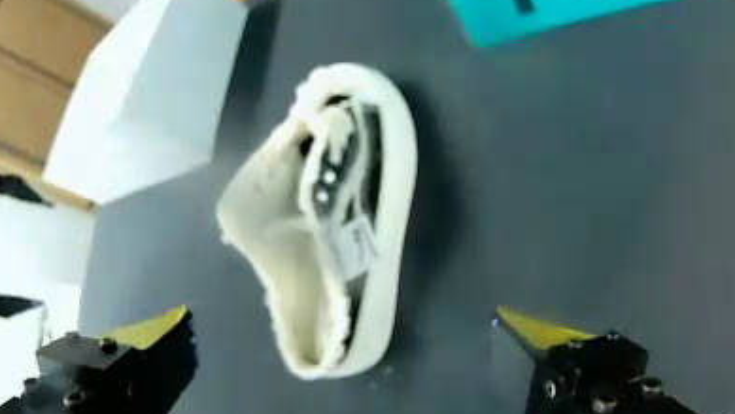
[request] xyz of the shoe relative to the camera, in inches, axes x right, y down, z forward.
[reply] (-0.7, 0.9, 9.7)
